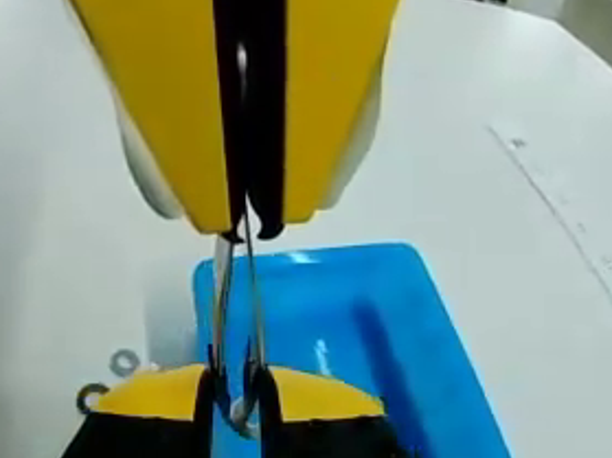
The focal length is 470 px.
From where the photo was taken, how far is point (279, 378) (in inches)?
4.00

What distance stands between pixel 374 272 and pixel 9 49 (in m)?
0.419

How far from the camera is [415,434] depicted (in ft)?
0.759

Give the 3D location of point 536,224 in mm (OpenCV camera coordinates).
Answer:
(210, 2, 387)

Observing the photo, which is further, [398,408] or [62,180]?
[62,180]

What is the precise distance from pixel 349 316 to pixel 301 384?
7.06 inches

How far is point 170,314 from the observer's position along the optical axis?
250mm

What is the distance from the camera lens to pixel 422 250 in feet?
1.092

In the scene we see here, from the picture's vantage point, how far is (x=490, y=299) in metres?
0.316

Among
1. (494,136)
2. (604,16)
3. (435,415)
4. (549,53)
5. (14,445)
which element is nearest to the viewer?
(14,445)

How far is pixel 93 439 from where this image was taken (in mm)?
72

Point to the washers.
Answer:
(88,399)

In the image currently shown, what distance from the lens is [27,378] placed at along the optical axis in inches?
7.86

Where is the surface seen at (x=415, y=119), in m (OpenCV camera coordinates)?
(0.114, -0.108, 0.456)

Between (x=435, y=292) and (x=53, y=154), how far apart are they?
0.277 meters

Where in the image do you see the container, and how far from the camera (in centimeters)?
(354,369), 25.4 centimeters

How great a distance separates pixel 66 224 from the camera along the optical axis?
27.0cm

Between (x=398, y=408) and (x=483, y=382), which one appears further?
(x=483, y=382)

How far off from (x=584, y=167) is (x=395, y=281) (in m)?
0.373
